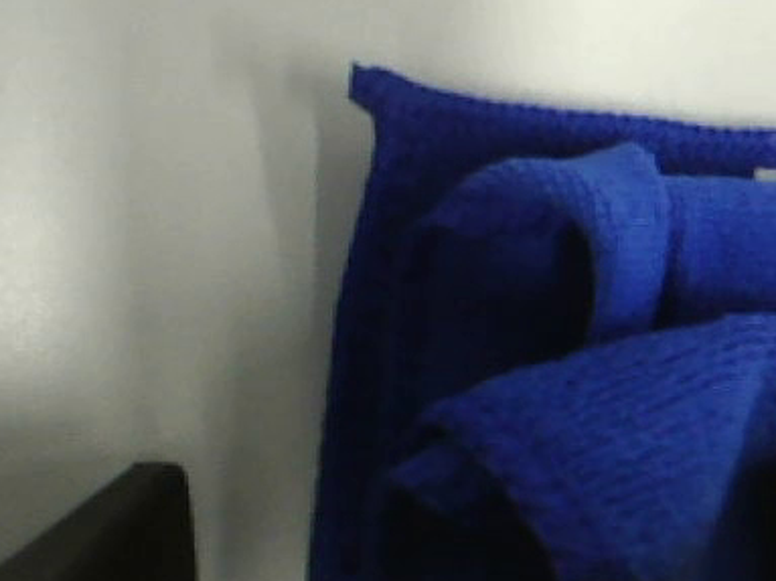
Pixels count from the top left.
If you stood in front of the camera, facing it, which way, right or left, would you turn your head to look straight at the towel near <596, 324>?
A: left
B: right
A: left
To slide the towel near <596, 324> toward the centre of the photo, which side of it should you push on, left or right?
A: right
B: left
A: right
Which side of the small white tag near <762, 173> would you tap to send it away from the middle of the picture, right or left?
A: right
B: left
B: left
